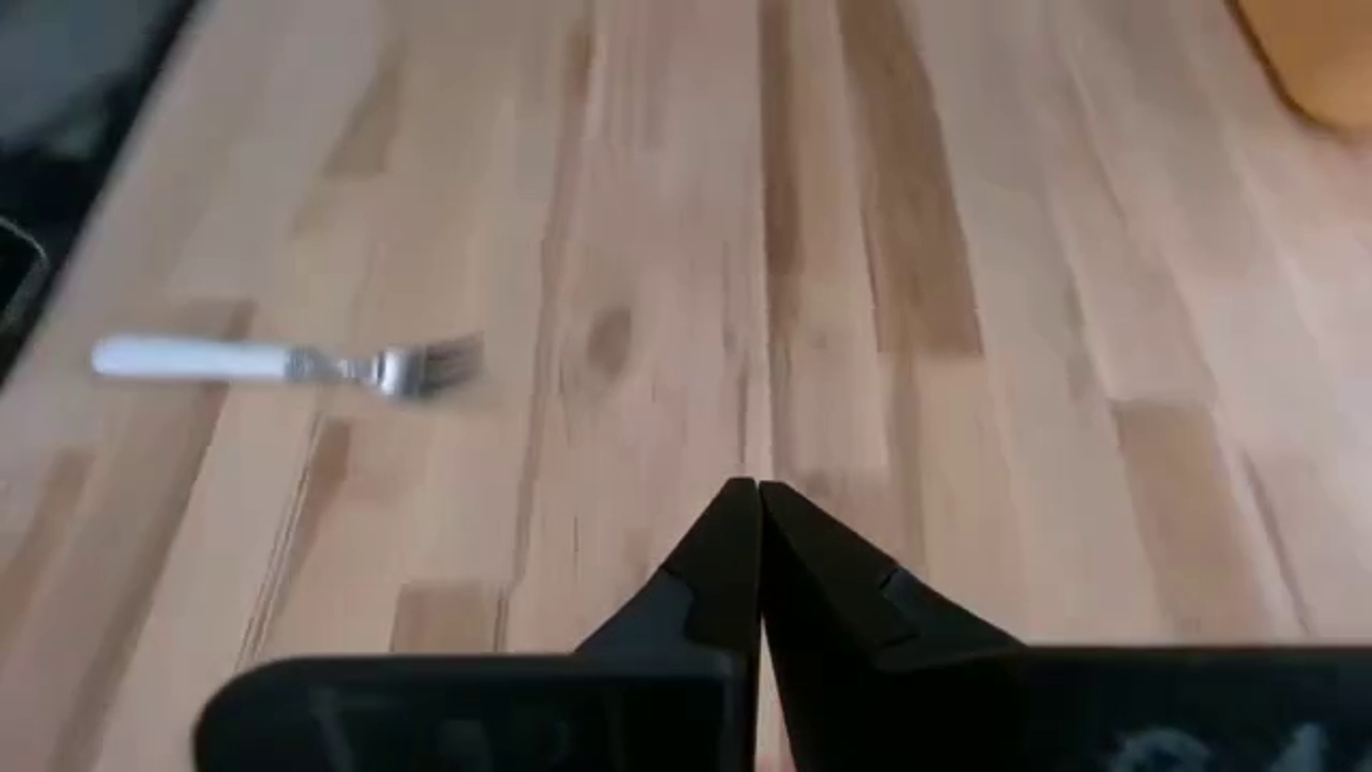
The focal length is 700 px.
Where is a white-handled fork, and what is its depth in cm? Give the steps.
Pixel: (281, 363)
Opposite edges: (93, 367), (479, 370)
Span in pixels = sqrt((479 - 93)^2 + (370 - 367)^2) = 386 px
Actual span: about 16.1 cm
Depth = focal length * actual span / span in pixels = 700 * 16.1 / 386 = 29.2 cm
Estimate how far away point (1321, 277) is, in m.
0.296
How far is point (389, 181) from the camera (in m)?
0.332
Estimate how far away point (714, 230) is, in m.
0.314
